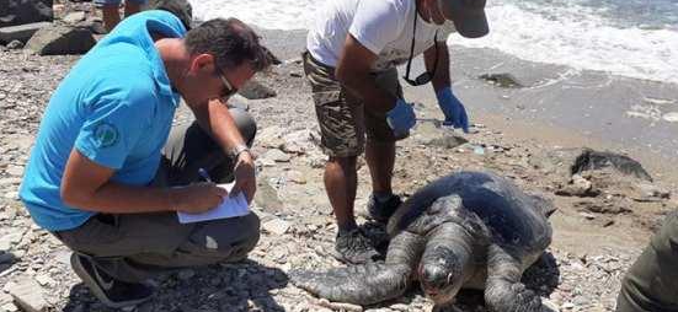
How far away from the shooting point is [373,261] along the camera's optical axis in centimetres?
337

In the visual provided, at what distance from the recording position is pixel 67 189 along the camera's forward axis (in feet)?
7.62

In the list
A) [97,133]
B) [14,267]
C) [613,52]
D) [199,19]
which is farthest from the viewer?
[199,19]

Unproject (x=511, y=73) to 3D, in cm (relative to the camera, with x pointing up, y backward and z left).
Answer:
(75, -695, -156)

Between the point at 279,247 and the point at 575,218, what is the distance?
1777 mm

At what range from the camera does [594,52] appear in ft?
24.7

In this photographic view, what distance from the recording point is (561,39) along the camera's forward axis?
7904mm

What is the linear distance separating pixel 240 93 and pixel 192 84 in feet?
11.1

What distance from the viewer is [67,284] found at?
115 inches

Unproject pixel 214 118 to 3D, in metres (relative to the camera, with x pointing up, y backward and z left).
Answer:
(0.14, -2.87, 0.46)

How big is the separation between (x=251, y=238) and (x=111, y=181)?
1.82 ft

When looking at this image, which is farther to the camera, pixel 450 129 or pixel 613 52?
pixel 613 52

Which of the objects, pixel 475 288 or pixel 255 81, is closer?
pixel 475 288

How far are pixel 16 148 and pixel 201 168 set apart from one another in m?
1.62

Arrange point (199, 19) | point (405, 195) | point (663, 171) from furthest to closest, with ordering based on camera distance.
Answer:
point (199, 19)
point (663, 171)
point (405, 195)

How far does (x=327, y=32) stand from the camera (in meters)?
3.22

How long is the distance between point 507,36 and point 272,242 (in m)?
5.30

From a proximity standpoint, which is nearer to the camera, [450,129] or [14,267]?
[14,267]

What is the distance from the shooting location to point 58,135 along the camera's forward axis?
240cm

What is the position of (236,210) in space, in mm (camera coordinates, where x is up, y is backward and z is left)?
(-183, -2624, 341)

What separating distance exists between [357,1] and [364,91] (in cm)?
35

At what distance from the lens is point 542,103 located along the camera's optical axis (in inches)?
247

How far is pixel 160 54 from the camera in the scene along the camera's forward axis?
242 centimetres
